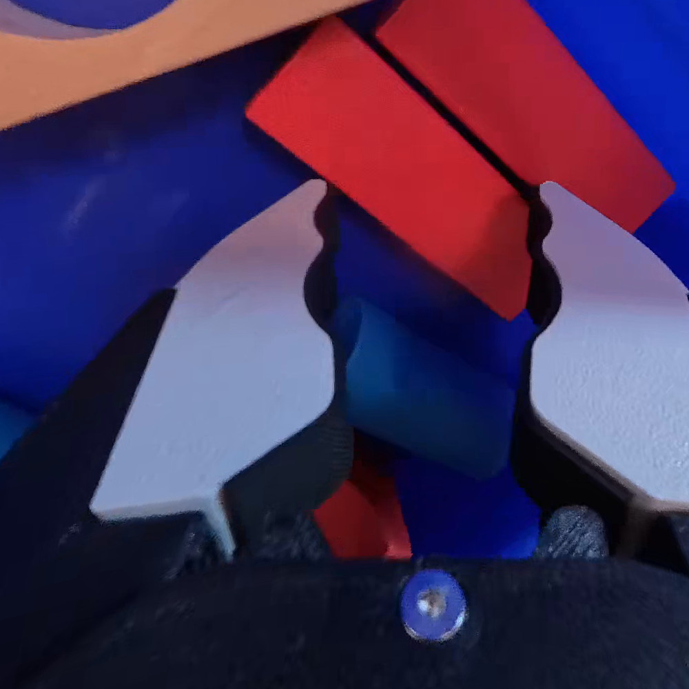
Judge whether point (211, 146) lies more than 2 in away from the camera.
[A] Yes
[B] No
A

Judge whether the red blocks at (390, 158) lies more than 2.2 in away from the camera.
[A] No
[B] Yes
B

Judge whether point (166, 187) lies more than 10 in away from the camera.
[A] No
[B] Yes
A

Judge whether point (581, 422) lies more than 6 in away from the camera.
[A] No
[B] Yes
A

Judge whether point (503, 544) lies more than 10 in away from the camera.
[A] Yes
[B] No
B

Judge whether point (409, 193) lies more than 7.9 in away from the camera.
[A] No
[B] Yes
A

